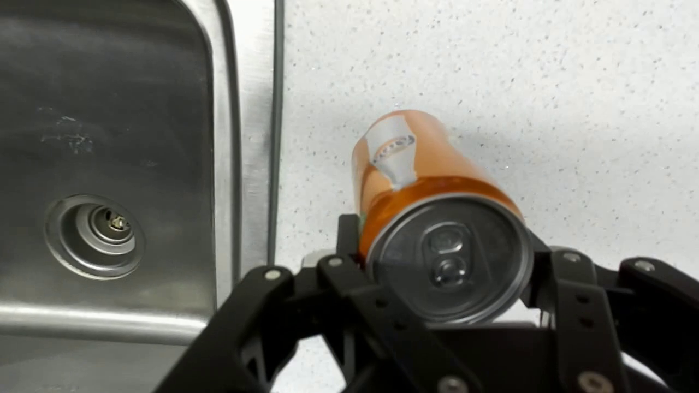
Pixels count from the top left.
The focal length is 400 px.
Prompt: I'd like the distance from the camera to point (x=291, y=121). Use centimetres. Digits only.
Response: 30.1

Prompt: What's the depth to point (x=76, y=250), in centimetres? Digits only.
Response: 50.4

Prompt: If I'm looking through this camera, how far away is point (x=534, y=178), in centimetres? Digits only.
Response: 32.4

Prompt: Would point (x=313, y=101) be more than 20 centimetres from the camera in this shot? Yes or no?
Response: yes

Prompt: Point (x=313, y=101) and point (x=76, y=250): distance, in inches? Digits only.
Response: 16.0

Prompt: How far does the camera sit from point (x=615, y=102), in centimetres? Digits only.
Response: 30.1

